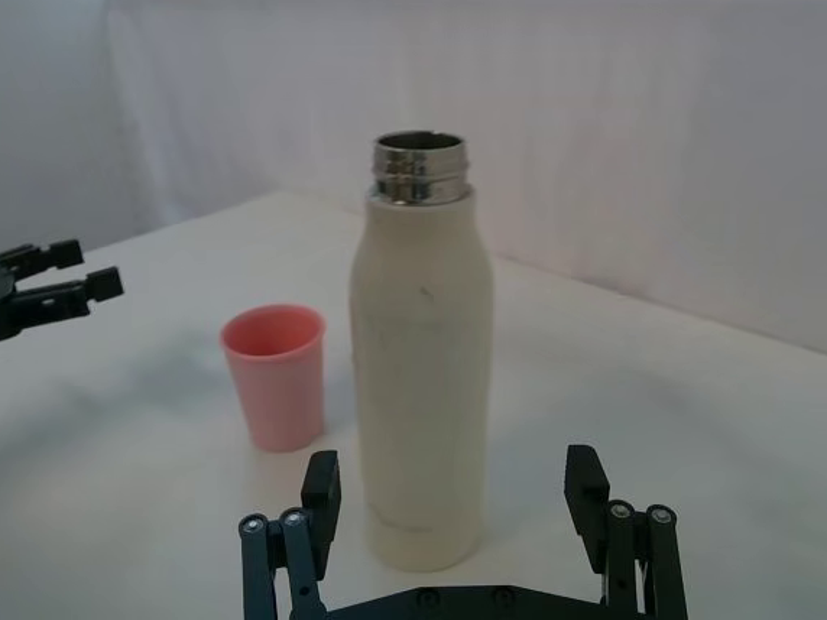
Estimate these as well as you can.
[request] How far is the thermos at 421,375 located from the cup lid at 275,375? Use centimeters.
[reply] 13.5 centimeters.
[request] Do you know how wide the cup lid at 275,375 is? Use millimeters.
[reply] 55 millimeters.
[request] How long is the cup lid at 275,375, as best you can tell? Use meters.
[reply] 0.099 meters.
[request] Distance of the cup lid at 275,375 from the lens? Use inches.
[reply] 13.8 inches.
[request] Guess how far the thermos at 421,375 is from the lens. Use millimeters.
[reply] 251 millimeters.
